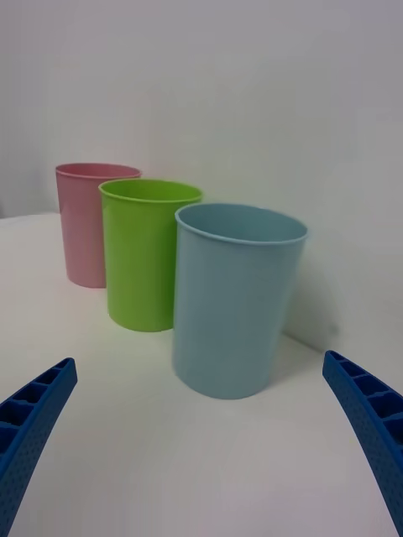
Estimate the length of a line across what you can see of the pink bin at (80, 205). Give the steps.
Physical size ≈ 26.8 cm
Edges: (98, 164), (98, 287)
Size in pixels = 287 − 164 = 123 px
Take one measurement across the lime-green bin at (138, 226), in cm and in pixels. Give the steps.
Physical size ≈ 27.0 cm
Edges: (150, 179), (150, 331)
Size in pixels = 331 − 179 = 152 px
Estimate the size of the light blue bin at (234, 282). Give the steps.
Physical size ≈ 26.5 cm
Edges: (238, 398), (241, 205)
Size in pixels = √((241 − 238)² + (398 − 205)²) = 193 px
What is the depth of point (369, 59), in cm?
39.4
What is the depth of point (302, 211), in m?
0.499
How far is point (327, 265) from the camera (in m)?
0.493
